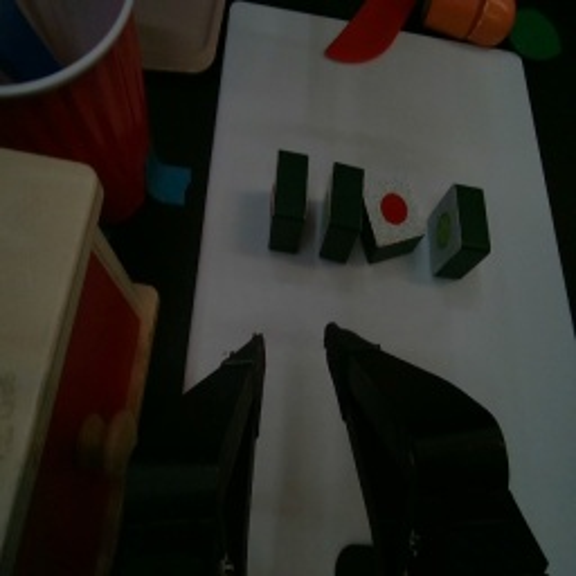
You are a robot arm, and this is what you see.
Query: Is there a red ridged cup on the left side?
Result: Yes, near the top left
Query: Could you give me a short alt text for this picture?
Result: A dark gripper reaches toward four toy sushi-like pieces lined up on a pale board.
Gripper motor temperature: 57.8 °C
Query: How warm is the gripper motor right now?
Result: The gripper motor is at 57.8 °C.
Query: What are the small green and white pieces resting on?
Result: A white board
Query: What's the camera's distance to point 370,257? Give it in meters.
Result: 0.227 meters
